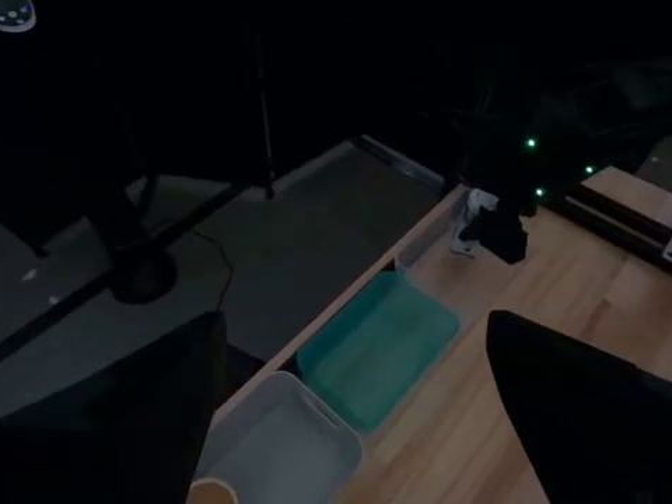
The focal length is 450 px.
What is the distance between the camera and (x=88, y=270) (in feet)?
5.600

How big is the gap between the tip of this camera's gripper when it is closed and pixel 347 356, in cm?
51.9

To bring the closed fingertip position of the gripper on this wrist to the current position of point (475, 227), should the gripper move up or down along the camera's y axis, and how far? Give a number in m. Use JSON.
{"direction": "up", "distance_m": 0.053}

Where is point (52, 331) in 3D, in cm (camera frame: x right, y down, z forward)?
(-99.5, 27.7, 154.0)

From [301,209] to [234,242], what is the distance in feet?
1.074

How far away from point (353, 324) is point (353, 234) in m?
1.268

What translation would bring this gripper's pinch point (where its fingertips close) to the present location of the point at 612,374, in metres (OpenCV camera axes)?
(0.039, 0.000, -0.036)

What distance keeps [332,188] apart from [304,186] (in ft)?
0.413

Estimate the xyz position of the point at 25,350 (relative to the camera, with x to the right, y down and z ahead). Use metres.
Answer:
(-1.058, 0.336, 1.490)

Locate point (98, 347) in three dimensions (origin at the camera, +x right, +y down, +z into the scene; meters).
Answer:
(-0.812, 0.328, 1.510)

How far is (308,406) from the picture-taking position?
0.523m

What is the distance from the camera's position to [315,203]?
198.3 cm

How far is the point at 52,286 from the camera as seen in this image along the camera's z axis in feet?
5.432

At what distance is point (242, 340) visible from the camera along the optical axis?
155.7 cm

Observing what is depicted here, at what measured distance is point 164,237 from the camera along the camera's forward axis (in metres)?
1.833

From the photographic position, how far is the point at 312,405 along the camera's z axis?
0.514m

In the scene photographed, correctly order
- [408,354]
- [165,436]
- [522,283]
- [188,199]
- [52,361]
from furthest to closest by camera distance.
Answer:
[188,199], [52,361], [522,283], [408,354], [165,436]

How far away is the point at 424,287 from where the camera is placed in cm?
68.7

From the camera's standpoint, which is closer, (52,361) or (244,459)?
(244,459)

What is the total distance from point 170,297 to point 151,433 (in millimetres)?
1697

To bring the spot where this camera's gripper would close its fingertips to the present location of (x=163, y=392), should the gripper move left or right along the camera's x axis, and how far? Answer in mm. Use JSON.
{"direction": "left", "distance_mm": 33}

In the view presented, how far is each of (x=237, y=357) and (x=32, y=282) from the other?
1.166m

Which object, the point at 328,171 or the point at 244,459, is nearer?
the point at 244,459

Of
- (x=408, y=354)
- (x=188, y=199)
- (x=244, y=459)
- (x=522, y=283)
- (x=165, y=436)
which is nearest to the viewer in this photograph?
(x=165, y=436)

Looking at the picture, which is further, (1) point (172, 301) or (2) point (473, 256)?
(1) point (172, 301)

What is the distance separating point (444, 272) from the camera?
2.320 feet

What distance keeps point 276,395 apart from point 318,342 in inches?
3.30
